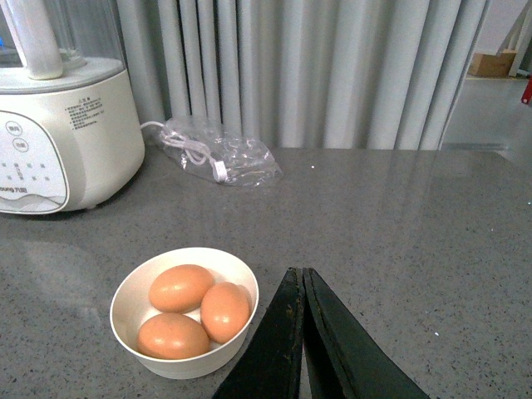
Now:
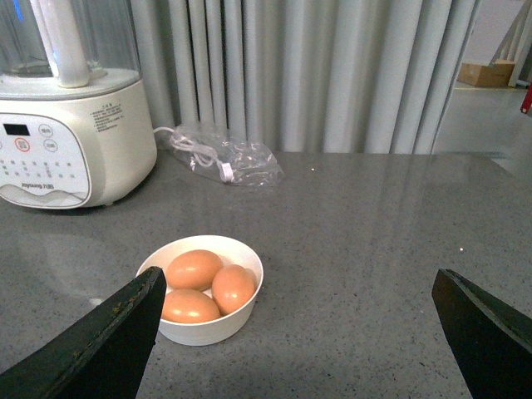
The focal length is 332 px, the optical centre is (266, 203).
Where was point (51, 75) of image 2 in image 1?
[20, 65]
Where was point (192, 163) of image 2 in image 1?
[183, 161]
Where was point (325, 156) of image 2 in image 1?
[326, 152]
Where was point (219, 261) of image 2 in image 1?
[210, 277]
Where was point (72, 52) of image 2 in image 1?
[42, 39]
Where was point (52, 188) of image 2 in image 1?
[25, 191]
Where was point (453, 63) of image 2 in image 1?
[464, 52]
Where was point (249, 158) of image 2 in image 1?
[244, 156]
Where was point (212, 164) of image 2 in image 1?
[204, 162]
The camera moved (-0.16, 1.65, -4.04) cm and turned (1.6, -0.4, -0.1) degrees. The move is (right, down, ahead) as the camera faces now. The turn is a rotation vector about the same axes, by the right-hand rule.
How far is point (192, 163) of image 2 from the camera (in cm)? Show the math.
Match in image 1: (183, 161)
Lens distortion: small
With the camera's turn undone = (183, 161) rotated by (-1.6, 0.4, 0.1) degrees = (186, 170)
Disparity in y = 170 − 163 = 7 px, too small to triangulate
Depth by eye ≈ 61.5 cm
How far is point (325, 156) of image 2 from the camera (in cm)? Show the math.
Match in image 1: (326, 152)
Lens distortion: small
With the camera's turn undone = (326, 152) rotated by (-1.6, 0.4, 0.1) degrees = (328, 161)
Disparity in y = 161 − 156 = 5 px, too small to triangulate
Depth by eye ≈ 68.5 cm
